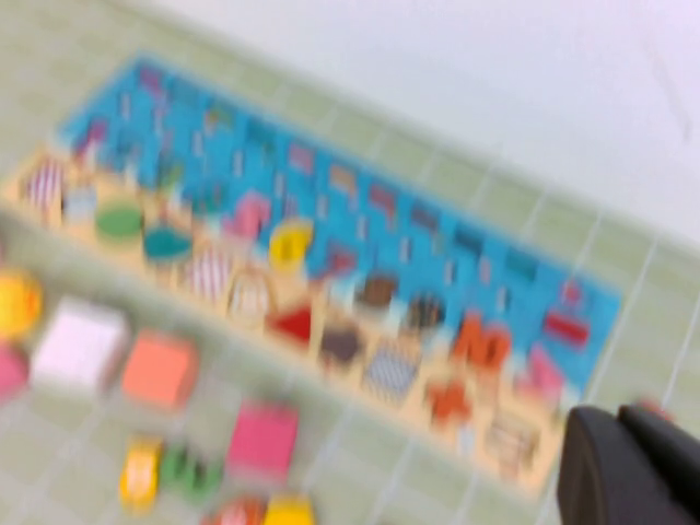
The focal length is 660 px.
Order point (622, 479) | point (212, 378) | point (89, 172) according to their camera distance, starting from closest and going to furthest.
point (622, 479) < point (212, 378) < point (89, 172)

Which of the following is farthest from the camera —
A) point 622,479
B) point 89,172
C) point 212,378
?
point 89,172

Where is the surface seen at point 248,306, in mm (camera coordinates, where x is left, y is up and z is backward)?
(67, -26, -478)

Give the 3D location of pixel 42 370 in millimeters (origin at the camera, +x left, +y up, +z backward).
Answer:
(191, -64, -427)

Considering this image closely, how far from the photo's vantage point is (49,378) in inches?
16.92

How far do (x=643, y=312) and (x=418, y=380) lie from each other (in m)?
0.190

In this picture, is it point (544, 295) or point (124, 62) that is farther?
point (124, 62)

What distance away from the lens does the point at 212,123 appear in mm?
553

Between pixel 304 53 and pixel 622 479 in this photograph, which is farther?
pixel 304 53

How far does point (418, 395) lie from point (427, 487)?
0.199 feet

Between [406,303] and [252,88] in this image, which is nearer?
[406,303]

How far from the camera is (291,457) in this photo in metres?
0.436

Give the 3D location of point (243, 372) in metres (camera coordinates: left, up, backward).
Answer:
(0.067, -0.070, -0.456)

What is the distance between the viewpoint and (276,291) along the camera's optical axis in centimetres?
48.5

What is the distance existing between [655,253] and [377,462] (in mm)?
287

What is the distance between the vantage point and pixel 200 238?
0.500 m

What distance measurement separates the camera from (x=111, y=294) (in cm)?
47.4

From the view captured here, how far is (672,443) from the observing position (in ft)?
0.318

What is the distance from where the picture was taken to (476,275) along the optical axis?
50.9 cm

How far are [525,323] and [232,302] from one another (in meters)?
0.217

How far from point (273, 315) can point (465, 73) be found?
9.56 inches

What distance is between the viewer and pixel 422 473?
1.447ft
